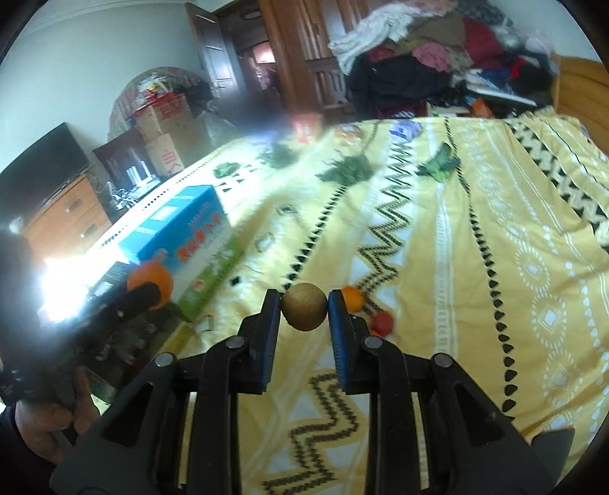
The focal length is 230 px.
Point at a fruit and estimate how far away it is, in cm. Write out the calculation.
Position in the image: (303, 301)
Endpoints: (287, 289), (321, 323)
Span in the image = sqrt((321 - 287)^2 + (323 - 289)^2) = 48 px
True span ≈ 2.4 cm
Depth = focal length * true span / span in the image = 230 * 2.4 / 48 = 11.5 cm
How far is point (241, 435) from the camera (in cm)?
18.2
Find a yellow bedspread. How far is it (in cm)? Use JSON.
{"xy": [489, 265], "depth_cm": 26.4}
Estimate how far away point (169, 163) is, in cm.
148.9
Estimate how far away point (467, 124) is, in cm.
70.5
